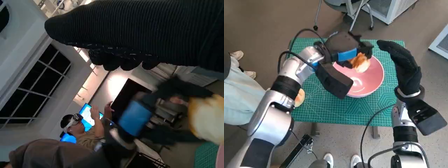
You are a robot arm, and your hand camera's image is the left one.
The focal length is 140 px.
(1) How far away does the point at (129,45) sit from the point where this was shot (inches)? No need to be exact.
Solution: 3 inches
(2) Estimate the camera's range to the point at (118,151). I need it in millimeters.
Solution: 223 millimeters
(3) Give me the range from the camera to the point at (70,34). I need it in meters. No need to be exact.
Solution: 0.09 meters
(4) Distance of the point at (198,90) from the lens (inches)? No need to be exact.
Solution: 7 inches
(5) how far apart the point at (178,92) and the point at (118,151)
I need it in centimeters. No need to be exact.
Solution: 13 centimeters
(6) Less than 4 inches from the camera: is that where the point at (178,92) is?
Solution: no
